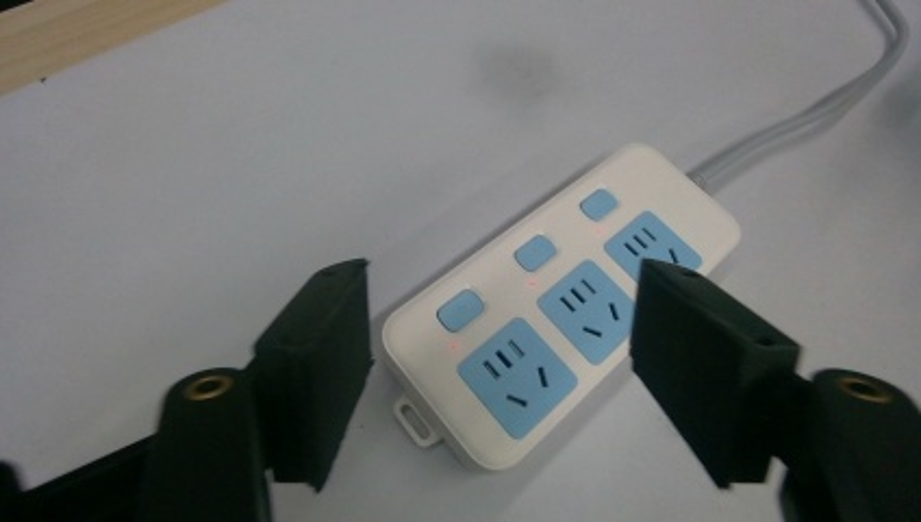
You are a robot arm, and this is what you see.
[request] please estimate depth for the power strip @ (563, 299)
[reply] 19.3 centimeters, roughly.
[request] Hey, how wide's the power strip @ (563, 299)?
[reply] 7.0 centimeters
